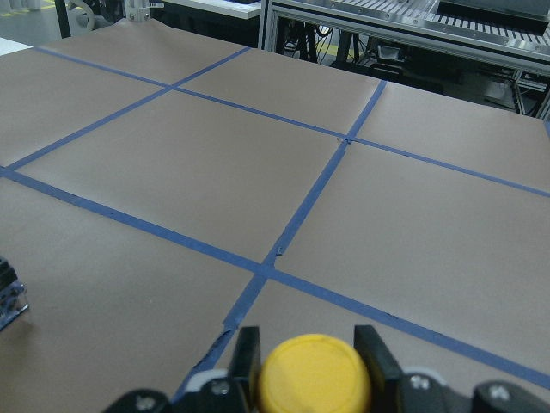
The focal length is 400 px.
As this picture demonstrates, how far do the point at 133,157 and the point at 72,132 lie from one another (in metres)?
0.081

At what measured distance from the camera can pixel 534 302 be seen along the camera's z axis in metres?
0.287

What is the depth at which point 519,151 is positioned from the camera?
1.603 feet

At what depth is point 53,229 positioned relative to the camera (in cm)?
29.0

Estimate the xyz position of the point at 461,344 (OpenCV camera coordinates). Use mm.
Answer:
(116, 87, 251)

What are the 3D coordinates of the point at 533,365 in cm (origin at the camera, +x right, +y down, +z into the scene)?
(15.8, 9.8, 24.4)

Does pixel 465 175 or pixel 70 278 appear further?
pixel 465 175

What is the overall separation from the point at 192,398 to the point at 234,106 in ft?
1.412

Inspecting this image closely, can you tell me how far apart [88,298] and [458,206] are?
0.320 m

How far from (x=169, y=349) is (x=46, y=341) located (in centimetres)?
6.7

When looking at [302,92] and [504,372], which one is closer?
[504,372]

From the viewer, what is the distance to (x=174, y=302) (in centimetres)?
25.2

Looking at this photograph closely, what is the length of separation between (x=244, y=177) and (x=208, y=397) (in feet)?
0.912

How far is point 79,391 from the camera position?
0.202m

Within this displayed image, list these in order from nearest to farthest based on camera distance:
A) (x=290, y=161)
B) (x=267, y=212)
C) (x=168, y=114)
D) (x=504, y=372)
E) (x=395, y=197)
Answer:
(x=504, y=372) < (x=267, y=212) < (x=395, y=197) < (x=290, y=161) < (x=168, y=114)

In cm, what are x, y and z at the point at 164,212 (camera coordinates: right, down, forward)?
(-9.0, 0.4, 32.0)

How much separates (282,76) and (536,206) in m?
0.381

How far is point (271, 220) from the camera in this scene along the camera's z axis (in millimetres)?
327

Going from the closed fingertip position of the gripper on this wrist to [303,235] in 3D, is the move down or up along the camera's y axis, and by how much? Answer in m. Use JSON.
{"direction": "up", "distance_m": 0.035}

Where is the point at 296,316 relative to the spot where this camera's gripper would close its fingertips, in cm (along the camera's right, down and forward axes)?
(0.0, 1.2, 9.4)

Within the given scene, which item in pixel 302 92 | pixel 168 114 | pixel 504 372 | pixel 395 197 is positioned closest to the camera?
pixel 504 372

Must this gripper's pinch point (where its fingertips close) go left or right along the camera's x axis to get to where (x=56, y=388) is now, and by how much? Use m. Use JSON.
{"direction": "left", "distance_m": 0.123}

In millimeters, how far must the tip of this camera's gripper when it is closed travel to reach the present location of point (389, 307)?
127

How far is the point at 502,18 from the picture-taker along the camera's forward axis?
1134mm

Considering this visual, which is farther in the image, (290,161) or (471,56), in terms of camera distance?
(471,56)

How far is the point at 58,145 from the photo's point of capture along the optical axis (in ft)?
1.248

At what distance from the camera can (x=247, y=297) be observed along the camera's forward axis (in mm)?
262
